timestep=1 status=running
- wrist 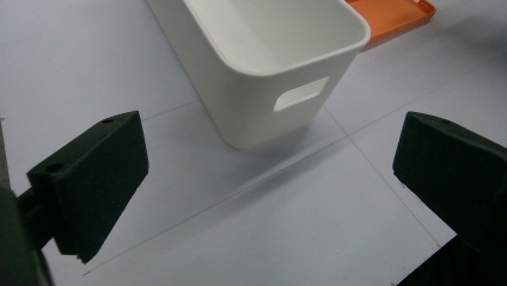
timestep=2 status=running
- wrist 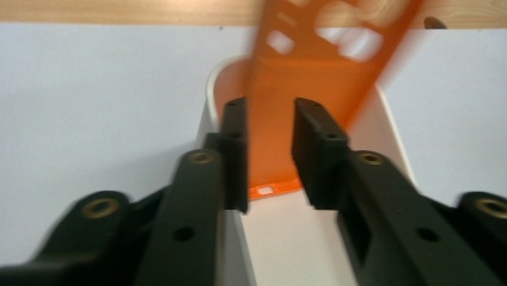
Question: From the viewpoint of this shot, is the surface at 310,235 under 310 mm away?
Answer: Yes.

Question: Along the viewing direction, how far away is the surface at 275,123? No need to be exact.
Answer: 141 mm.

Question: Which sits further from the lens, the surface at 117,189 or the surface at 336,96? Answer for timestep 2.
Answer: The surface at 117,189.

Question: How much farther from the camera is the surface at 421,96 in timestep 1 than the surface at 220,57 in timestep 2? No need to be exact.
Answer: 40 mm.

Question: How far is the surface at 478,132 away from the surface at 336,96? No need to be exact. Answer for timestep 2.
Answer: 285 mm.

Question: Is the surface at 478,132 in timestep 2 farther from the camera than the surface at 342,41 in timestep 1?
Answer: Yes.

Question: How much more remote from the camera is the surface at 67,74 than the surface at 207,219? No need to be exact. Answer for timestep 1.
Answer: 48 mm.

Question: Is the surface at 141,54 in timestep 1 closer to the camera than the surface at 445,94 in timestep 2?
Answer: Yes.

